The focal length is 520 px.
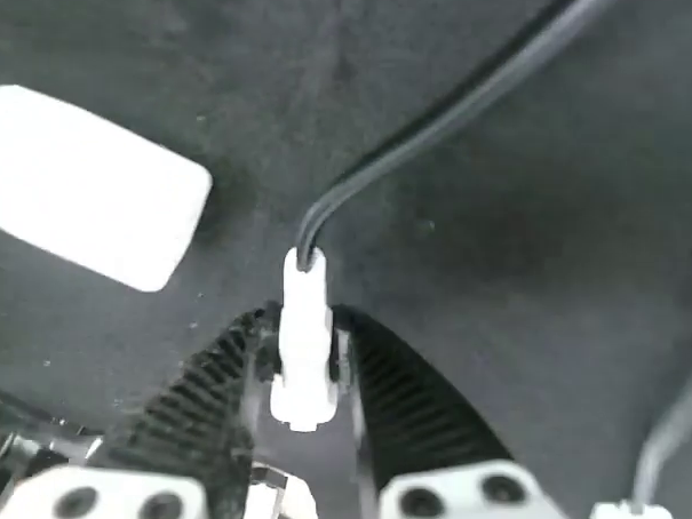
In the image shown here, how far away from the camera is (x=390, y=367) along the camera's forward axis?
109mm

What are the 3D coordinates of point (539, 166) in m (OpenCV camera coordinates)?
(0.042, -0.020, 0.115)

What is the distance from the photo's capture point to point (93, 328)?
0.19 metres

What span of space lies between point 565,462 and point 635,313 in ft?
0.30

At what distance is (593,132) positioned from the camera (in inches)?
4.21

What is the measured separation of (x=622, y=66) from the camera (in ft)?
0.32

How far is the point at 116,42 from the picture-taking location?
4.27 inches

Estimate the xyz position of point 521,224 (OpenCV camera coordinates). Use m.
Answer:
(0.042, -0.008, 0.127)

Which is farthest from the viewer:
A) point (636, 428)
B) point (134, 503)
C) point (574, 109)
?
point (636, 428)

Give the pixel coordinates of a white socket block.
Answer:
(86, 189)

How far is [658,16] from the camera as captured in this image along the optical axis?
90mm

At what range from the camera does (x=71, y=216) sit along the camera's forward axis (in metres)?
0.13

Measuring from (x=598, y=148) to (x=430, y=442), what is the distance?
70mm

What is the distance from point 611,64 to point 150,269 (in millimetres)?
114

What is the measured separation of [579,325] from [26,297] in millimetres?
184

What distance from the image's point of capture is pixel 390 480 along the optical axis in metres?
0.08

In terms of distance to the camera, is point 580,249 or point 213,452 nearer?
point 213,452

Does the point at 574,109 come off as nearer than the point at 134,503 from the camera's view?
No
